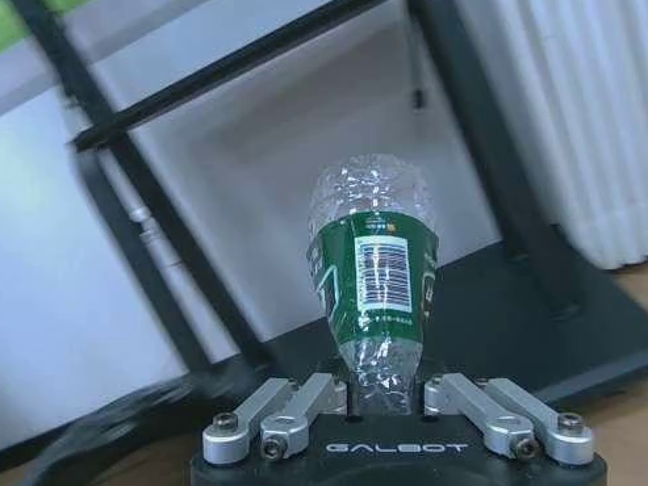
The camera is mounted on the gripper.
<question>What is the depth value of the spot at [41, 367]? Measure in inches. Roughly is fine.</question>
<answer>The spot at [41, 367] sits about 47 in away.</answer>
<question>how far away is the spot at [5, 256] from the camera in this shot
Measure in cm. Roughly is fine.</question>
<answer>Roughly 108 cm.</answer>
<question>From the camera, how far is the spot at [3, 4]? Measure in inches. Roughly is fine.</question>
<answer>It's 35 in away.</answer>
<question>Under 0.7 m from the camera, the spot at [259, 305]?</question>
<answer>No.</answer>
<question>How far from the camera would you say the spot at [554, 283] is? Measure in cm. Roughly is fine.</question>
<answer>Approximately 69 cm.</answer>
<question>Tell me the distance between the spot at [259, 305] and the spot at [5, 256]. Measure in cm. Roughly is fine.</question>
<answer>~52 cm</answer>
